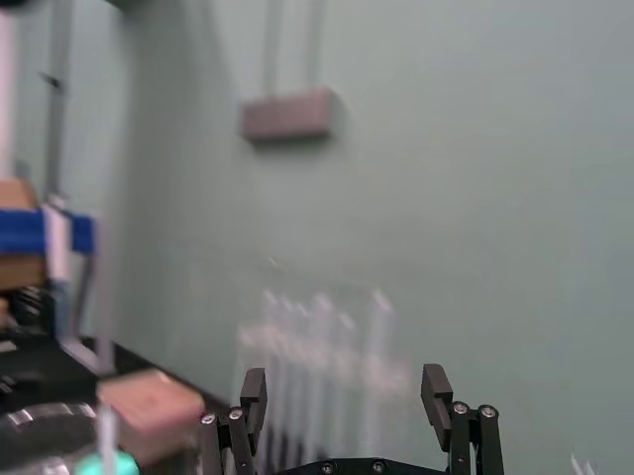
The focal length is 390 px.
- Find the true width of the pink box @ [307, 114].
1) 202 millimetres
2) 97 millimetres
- 2
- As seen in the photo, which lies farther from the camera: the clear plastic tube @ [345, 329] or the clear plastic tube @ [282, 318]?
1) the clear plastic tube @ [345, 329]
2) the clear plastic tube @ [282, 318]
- 2
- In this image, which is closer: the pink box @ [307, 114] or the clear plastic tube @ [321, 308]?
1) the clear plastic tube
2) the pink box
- 1
